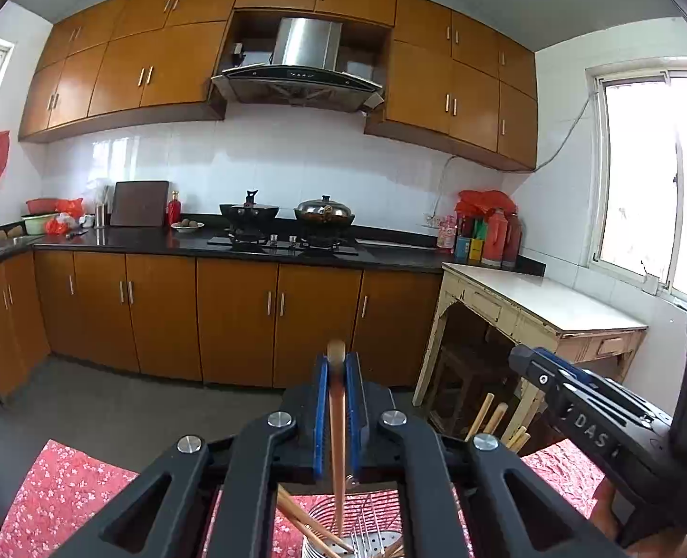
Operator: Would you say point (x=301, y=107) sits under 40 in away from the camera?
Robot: No.
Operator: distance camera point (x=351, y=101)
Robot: 1429 mm.
